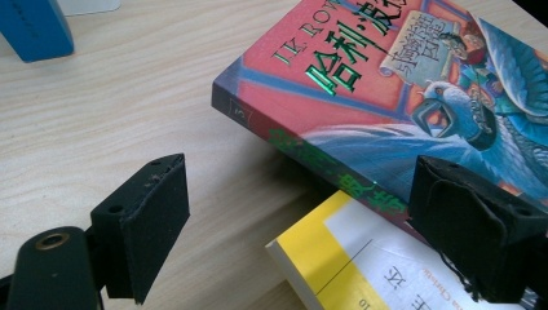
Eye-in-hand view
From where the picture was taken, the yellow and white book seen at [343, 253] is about 0.102 m away.
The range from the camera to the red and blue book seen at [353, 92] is 0.122 m.
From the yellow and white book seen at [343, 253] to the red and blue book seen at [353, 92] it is 0.067 m.
